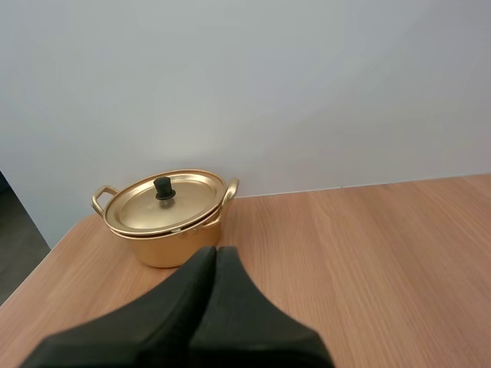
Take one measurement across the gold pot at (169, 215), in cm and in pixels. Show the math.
True size ≈ 14.4 cm
Edges: (113, 232), (229, 206)
Size in the image = √((229 − 113)² + (232 − 206)²) = 119 px
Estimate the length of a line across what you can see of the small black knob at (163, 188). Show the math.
True size ≈ 2.9 cm
Edges: (160, 178), (167, 198)
Size in the image = √((167 − 160)² + (198 − 178)²) = 21 px
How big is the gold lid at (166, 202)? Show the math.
True size ≈ 16.4 cm
Edges: (104, 212), (224, 194)
Size in the image = √((224 − 104)² + (212 − 194)²) = 121 px
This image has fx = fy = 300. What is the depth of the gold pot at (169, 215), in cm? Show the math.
Depth = focal length × true size / size in the image = 300 × 14.4 / 119 = 36.3 cm
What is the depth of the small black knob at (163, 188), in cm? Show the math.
Depth = focal length × true size / size in the image = 300 × 2.9 / 21 = 41.4 cm
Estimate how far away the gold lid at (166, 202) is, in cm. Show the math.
Depth = focal length × true size / size in the image = 300 × 16.4 / 121 = 40.7 cm
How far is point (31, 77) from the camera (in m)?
0.44
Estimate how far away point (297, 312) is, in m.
0.31
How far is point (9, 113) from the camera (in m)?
0.47
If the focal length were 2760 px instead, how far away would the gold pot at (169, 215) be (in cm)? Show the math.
Depth = focal length × true size / size in the image = 2760 × 14.4 / 119 = 334.0 cm
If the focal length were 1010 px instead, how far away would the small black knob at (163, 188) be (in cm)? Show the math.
Depth = focal length × true size / size in the image = 1010 × 2.9 / 21 = 139.5 cm
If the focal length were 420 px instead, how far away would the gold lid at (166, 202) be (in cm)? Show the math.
Depth = focal length × true size / size in the image = 420 × 16.4 / 121 = 56.9 cm
